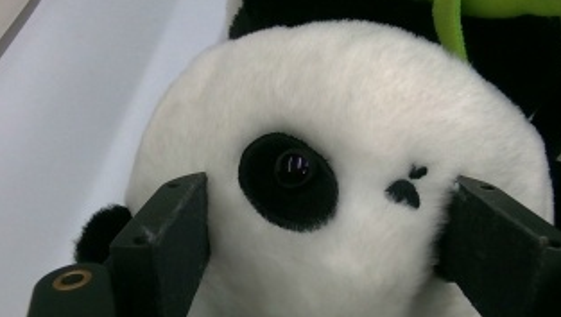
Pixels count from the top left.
1. which is nearer, the spot at pixel x=518, y=255 or the spot at pixel x=212, y=0
[1] the spot at pixel x=518, y=255
[2] the spot at pixel x=212, y=0
[1]
2. the camera and the spot at pixel x=122, y=52 more than 10cm apart?
[1] No
[2] Yes
[2]
3. the depth at the spot at pixel x=325, y=83?
[1] 9.1cm
[2] 14.3cm
[1]
4. Which sits in front relative to the camera, the spot at pixel x=237, y=113 or the spot at pixel x=20, y=260?
[1] the spot at pixel x=237, y=113
[2] the spot at pixel x=20, y=260
[1]
5. Estimate how far from the lens the spot at pixel x=224, y=244 is.
[1] 5.8cm
[2] 1.9cm
[3] 3.4cm
[4] 10.0cm
[4]
6. Distance between the spot at pixel x=325, y=83 and the spot at pixel x=20, y=260 please
[1] 17.1cm
[2] 7.8cm
[1]
7. The spot at pixel x=237, y=113 to the spot at pixel x=224, y=244, how far?
[1] 3.4cm
[2] 6.0cm
[1]
